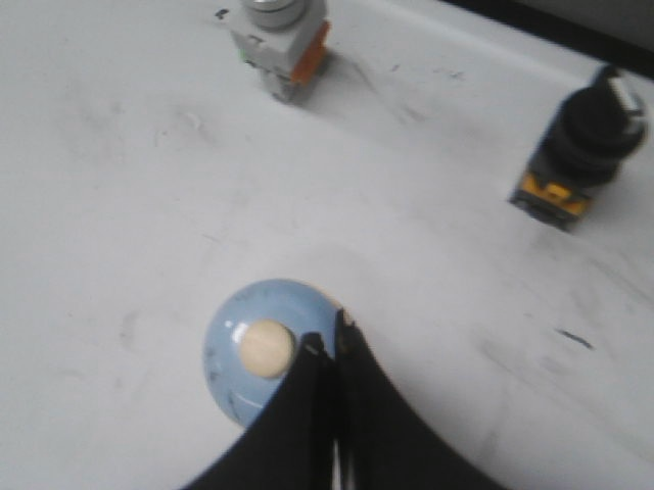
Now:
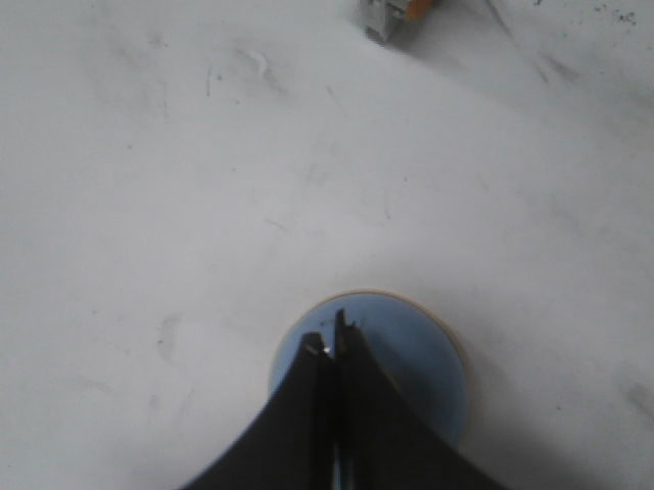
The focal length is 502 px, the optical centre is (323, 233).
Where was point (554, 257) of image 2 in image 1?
[416, 246]
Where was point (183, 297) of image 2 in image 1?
[139, 299]
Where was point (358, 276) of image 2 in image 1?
[274, 271]
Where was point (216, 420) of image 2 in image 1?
[167, 390]
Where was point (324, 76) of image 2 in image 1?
[243, 128]
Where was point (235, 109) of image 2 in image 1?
[177, 156]
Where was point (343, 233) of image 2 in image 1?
[262, 241]
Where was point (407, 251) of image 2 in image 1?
[310, 250]
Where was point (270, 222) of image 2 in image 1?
[206, 237]
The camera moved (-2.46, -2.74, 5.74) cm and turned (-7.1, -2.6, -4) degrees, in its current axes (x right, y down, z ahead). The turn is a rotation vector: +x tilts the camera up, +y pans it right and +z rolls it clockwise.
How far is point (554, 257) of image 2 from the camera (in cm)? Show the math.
In image 1: (416, 246)
Lens distortion: small
Without the rotation = (416, 246) rotated by (7.1, 2.6, 4) degrees = (441, 191)
Shift in x = 441 - 554 = -113 px
Pixels from centre = 441 - 323 = 118 px
Depth = (focal length * move right - pixels from centre * move ahead) / shift = (502 * (-2.46) - 118 * 5.74) / (-113) = (-1234.92 - 677.32) / (-113) = -1912.24 / (-113) = 16.9 cm
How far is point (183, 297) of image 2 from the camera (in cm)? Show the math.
In image 1: (139, 299)
Lens distortion: small
Without the rotation = (139, 299) rotated by (7.1, 2.6, 4) degrees = (164, 224)
Shift in y = 224 - 297 = -73 px
Pixels from centre = 224 - 233 = -9 px
Depth = (focal length * move down - pixels from centre * move ahead) / shift = (502 * (-2.74) - (-9) * 5.74) / (-73) = (-1375.48 - (-51.66)) / (-73) = -1323.82 / (-73) = 18.1 cm
